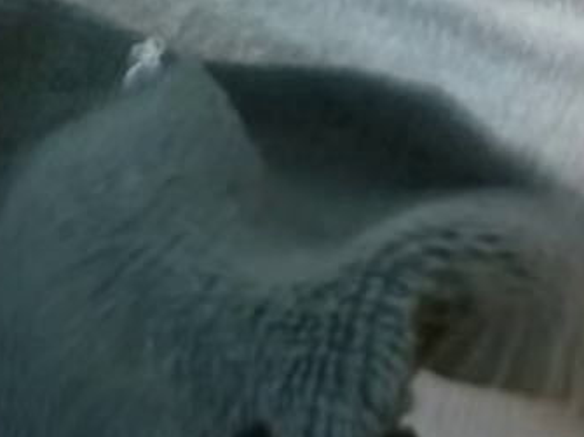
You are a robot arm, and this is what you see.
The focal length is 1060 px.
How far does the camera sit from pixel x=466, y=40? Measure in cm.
About 35.4 cm
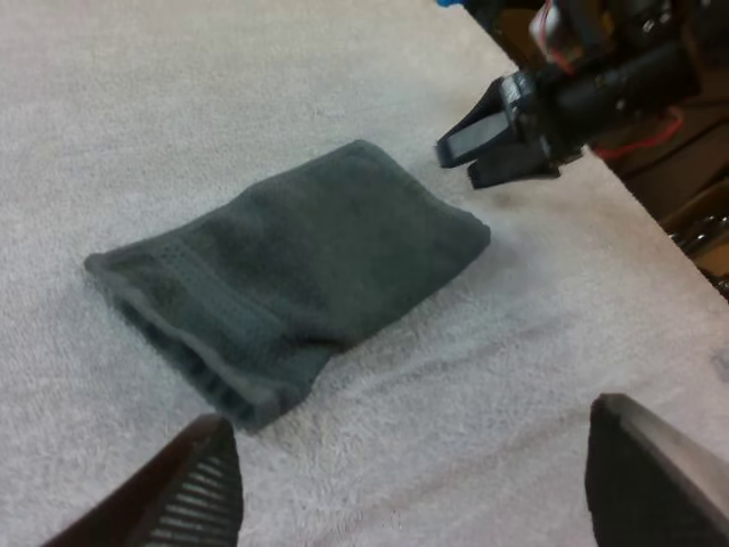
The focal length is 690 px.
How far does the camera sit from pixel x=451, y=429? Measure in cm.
About 39.2 cm
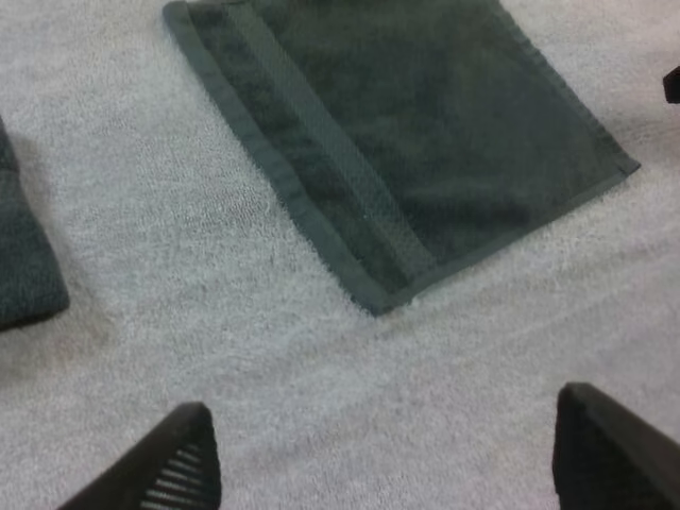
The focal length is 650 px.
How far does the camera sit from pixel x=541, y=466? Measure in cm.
About 35.2 cm
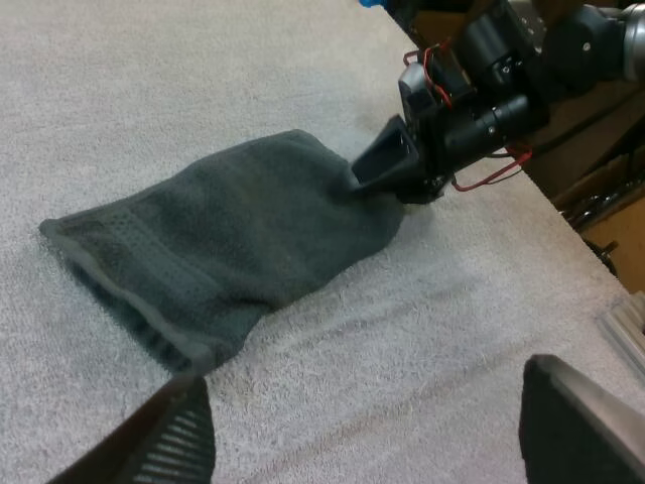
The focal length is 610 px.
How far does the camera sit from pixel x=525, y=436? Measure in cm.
About 9.8 cm
